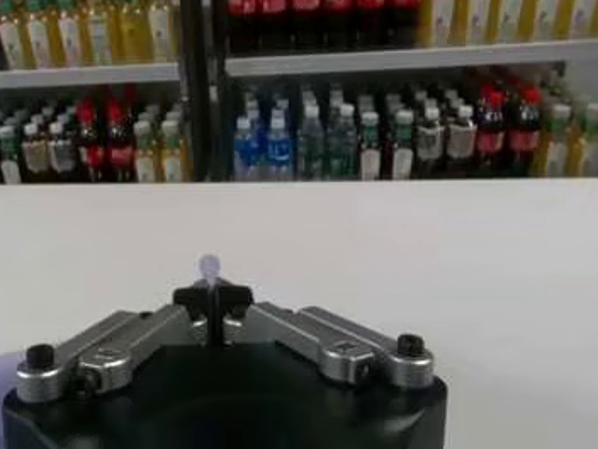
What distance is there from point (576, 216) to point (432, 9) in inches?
34.91

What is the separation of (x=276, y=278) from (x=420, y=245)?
0.116 m

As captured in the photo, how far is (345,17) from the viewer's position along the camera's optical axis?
4.126ft

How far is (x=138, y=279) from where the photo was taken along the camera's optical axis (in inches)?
16.00

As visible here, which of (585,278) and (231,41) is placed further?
(231,41)

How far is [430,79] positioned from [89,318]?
4.380ft

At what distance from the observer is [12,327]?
357mm

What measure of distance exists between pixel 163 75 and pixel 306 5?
0.356m

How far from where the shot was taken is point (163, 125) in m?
1.342

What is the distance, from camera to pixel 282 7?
123.2cm

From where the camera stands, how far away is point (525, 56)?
4.192ft

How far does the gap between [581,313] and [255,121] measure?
1.088 metres

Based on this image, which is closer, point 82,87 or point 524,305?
point 524,305

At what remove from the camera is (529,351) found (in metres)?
0.348

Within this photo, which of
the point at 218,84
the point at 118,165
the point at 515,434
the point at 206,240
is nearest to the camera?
the point at 515,434

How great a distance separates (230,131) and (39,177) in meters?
0.513

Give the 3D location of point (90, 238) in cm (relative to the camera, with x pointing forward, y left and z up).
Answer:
(45.3, 17.4, -1.2)

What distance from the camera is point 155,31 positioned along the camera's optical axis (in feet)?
4.055

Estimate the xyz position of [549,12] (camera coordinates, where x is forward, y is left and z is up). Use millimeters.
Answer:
(1257, -528, 451)

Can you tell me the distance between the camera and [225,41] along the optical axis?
4.133 ft

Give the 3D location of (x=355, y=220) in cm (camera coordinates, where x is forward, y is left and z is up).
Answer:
(47.8, -4.5, 0.4)

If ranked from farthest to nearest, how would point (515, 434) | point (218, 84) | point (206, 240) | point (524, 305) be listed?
point (218, 84)
point (206, 240)
point (524, 305)
point (515, 434)

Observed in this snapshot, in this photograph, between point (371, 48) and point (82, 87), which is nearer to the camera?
point (371, 48)
